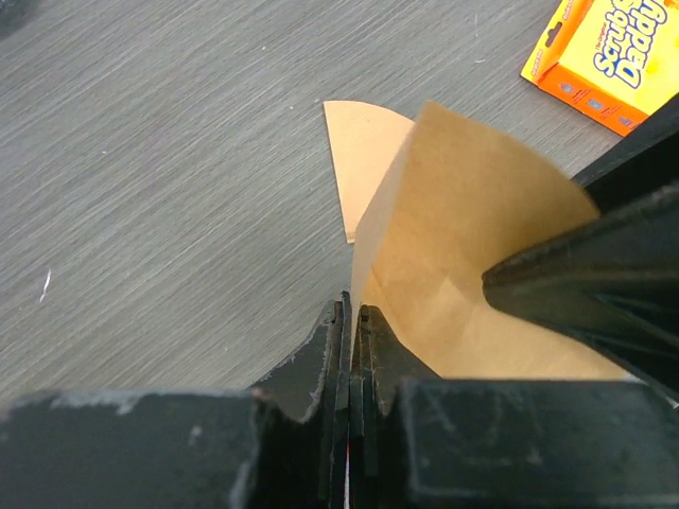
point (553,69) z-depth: 35.1 centimetres.
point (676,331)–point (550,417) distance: 7.8 centimetres.
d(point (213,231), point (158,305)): 7.1 centimetres.
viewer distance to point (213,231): 36.7 centimetres.
